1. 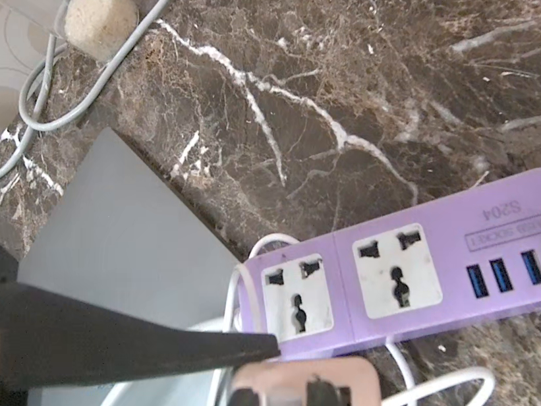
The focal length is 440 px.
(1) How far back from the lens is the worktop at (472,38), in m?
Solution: 0.242 m
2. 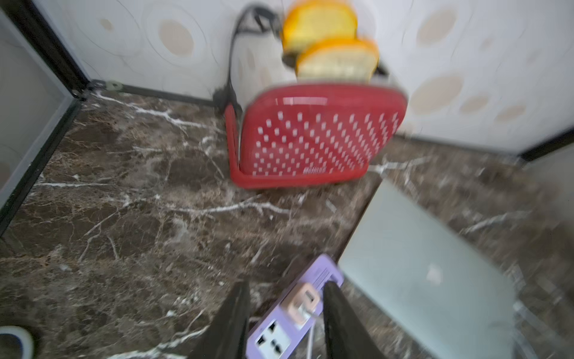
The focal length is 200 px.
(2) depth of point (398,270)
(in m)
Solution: 0.345 m
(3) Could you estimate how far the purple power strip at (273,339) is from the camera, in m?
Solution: 0.254 m
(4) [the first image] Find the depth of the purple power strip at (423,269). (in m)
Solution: 0.197 m
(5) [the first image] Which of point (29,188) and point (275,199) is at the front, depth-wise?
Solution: Point (275,199)
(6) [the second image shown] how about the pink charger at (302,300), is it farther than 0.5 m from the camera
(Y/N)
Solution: N
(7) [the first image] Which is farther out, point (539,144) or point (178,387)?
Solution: Point (178,387)
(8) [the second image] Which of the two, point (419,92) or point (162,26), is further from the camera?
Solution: Point (419,92)
